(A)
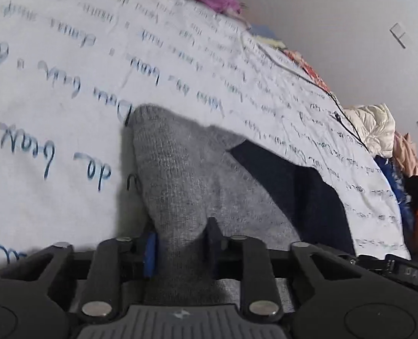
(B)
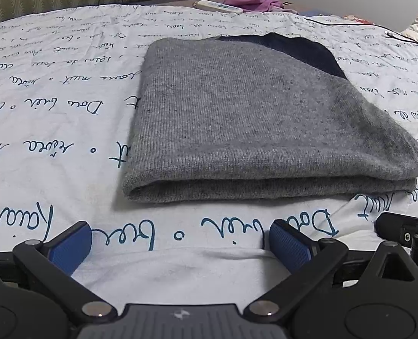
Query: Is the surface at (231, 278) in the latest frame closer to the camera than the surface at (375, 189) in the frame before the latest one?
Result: Yes.
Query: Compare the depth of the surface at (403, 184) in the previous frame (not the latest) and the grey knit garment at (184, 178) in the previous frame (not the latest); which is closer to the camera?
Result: The grey knit garment at (184, 178) in the previous frame (not the latest).
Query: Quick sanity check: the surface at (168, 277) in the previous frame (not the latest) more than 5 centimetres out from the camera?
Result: Yes.
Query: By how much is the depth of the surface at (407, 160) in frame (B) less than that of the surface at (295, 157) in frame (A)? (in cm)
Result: 20.4 centimetres.
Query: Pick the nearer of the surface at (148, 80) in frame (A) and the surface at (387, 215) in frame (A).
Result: The surface at (148, 80) in frame (A).
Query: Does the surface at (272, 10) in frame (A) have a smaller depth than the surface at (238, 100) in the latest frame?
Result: No.
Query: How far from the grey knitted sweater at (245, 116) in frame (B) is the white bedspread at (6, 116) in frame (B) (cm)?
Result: 20.6 centimetres.
